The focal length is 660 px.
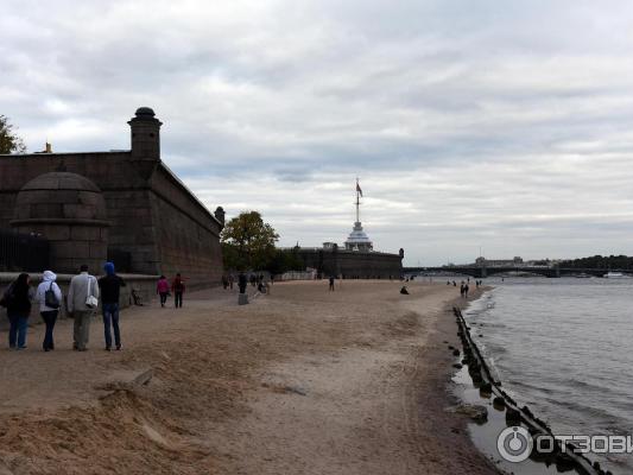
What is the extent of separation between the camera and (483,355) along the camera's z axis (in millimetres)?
23296

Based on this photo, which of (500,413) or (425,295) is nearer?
(500,413)

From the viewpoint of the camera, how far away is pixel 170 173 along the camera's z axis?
36.2 m

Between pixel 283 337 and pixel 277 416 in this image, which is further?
pixel 283 337

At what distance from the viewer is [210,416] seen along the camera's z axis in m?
9.93

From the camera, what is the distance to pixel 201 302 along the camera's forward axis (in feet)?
101

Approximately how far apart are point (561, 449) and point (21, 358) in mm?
9135

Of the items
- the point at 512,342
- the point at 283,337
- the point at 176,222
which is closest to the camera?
the point at 283,337

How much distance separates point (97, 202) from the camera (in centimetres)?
2305

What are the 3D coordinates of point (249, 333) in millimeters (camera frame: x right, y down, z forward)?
(-1931, 2777, 19036)

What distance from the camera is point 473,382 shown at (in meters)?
16.6

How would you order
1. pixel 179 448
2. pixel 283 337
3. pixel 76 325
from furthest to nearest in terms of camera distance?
pixel 283 337, pixel 76 325, pixel 179 448

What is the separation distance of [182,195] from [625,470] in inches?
1381

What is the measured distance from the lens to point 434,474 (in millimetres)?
8917

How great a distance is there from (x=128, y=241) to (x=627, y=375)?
22.2 m

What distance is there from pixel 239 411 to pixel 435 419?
12.8ft

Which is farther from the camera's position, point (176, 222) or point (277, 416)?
point (176, 222)

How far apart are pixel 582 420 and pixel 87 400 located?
10.2 m

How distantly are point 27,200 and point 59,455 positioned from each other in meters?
17.6

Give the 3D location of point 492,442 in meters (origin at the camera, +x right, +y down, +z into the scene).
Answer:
(3.02, 3.52, 11.26)

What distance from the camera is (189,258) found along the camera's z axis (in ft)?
138

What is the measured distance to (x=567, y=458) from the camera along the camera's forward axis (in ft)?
32.7

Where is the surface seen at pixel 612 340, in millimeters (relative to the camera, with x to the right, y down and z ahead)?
(13767, 4784, 30478)
